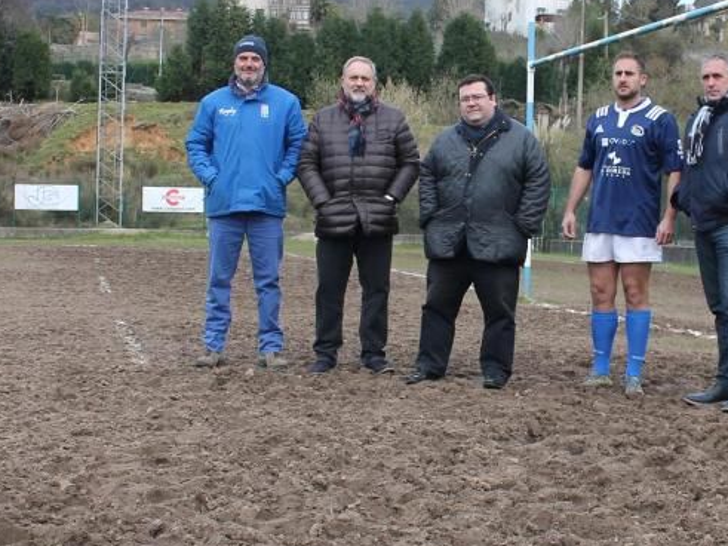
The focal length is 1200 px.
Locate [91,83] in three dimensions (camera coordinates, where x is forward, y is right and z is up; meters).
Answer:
(64.09, -14.27, 9.94)

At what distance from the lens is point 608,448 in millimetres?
5003

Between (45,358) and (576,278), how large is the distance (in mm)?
12876

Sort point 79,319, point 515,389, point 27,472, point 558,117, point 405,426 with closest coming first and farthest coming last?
1. point 27,472
2. point 405,426
3. point 515,389
4. point 79,319
5. point 558,117

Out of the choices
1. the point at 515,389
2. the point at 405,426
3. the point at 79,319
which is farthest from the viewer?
the point at 79,319

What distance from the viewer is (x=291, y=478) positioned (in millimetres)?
4528

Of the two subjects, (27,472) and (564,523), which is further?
(27,472)

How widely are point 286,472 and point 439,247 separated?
2410 millimetres

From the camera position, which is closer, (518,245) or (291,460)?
(291,460)

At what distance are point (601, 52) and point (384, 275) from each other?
33.2 metres

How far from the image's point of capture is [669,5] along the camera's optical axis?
58.7 metres

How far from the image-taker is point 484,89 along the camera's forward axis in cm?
678

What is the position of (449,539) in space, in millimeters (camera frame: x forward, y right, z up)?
(3745, 269, -829)

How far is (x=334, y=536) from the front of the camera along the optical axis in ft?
12.5

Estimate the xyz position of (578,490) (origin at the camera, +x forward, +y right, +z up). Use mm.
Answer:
(4321, 780, -787)

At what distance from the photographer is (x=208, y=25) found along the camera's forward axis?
59.4 m

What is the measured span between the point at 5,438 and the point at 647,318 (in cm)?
339

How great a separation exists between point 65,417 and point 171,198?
1333 inches

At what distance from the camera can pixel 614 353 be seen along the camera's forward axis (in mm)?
8406

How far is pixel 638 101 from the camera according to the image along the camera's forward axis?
6.49m

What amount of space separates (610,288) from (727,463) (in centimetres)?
201

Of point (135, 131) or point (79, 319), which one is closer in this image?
point (79, 319)

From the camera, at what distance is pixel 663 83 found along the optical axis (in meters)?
40.9
